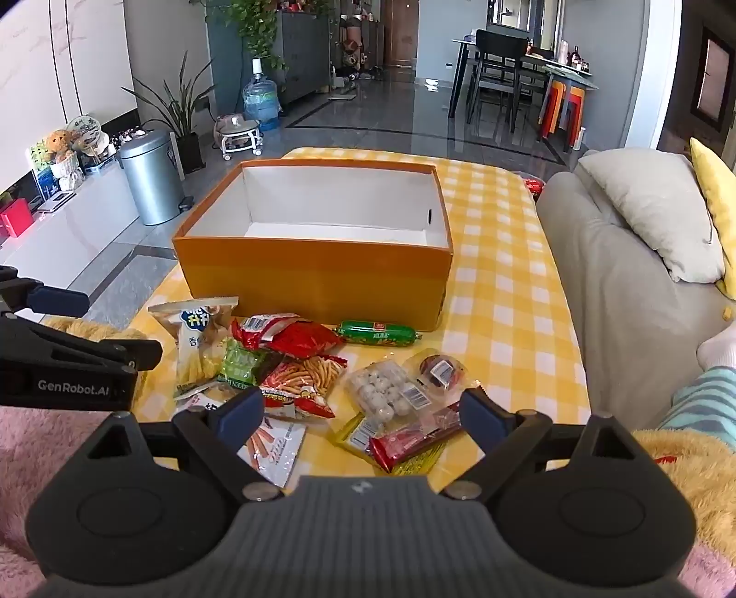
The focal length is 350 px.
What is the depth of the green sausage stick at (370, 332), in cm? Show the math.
Actual size ≈ 9.0 cm
Endpoints: (335, 330), (418, 337)
Size in the image = √((418 - 335)² + (337 - 330)²) = 83 px
Depth = focal length · actual size / size in the image = 350 · 9.0 / 83 = 38.0 cm
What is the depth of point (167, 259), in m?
1.154
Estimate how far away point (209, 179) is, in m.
1.656
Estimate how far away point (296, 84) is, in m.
2.559
